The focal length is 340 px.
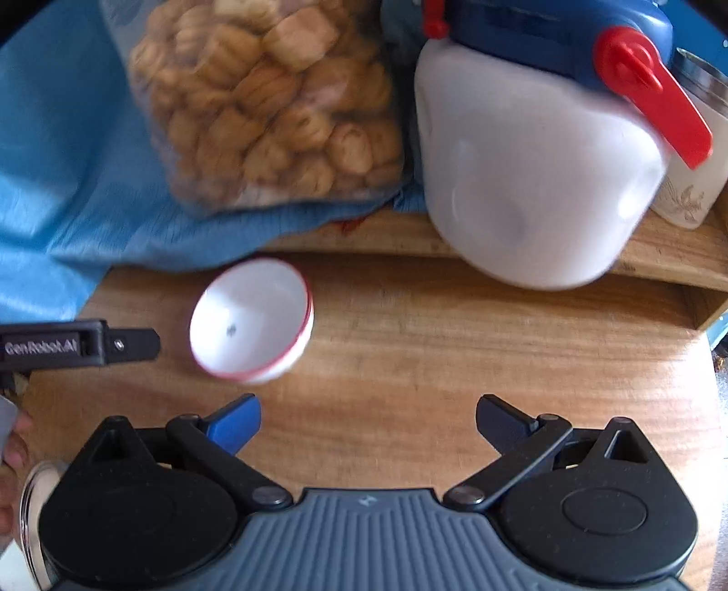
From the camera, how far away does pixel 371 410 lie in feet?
0.64

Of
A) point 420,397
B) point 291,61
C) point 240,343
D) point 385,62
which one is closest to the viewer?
point 291,61

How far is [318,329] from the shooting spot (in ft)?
0.75

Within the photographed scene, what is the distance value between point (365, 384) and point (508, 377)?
3.45 inches

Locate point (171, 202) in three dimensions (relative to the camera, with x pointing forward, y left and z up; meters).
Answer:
(0.223, 0.158, 0.090)

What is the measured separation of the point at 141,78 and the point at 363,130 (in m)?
0.12

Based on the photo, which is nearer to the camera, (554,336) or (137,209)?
(554,336)

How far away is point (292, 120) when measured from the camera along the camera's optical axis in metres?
0.13

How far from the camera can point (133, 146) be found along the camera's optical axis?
8.78 inches

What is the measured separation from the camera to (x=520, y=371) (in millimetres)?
191

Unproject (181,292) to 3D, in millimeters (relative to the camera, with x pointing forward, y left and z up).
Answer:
(271, 170, 21)

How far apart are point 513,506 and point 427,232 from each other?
0.14 meters

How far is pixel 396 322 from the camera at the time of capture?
22.3 cm

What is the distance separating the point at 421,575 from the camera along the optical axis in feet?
0.12

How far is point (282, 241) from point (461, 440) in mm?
155

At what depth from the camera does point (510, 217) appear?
0.363 ft

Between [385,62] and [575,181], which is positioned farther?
[385,62]

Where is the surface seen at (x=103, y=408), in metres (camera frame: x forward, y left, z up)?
(0.221, 0.237, -0.083)

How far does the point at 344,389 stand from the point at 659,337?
9.08 inches

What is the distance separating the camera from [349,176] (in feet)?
0.52

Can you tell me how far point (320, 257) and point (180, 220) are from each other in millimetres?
113

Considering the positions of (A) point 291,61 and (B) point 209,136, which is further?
(B) point 209,136

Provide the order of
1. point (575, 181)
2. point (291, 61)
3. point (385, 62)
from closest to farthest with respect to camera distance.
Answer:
point (575, 181), point (291, 61), point (385, 62)
